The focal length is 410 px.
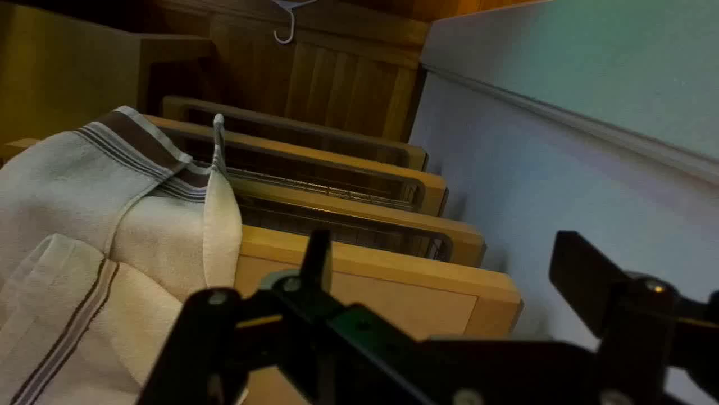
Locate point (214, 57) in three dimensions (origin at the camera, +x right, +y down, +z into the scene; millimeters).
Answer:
(-440, -439, 1230)

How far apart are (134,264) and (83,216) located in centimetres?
6.0

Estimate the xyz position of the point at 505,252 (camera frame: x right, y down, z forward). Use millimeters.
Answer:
(207, 69, 593)

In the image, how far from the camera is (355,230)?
51.5 centimetres

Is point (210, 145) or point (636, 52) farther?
point (210, 145)

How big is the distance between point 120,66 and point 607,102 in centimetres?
84.7

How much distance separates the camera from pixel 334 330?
0.089 m

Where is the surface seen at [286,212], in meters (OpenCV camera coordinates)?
(-0.091, 0.010, 0.496)

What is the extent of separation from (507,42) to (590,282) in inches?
23.13

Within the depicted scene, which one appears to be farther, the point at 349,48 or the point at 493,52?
the point at 349,48

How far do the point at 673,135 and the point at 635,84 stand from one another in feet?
0.225

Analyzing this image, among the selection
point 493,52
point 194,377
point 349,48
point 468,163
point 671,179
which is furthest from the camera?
point 349,48

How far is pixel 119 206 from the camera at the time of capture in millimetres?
378

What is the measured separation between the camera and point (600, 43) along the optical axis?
40.9 centimetres

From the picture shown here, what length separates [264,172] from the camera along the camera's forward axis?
0.776 metres

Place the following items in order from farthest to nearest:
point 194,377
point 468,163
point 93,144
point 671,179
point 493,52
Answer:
point 468,163 → point 493,52 → point 93,144 → point 671,179 → point 194,377

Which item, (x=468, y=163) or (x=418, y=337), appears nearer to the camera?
(x=418, y=337)

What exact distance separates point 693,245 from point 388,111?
1047 millimetres

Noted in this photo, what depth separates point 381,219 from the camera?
20.24 inches

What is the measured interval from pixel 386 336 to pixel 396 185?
715mm

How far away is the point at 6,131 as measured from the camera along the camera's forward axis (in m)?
0.858

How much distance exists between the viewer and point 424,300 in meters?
0.426

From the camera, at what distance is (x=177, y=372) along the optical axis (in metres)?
0.083
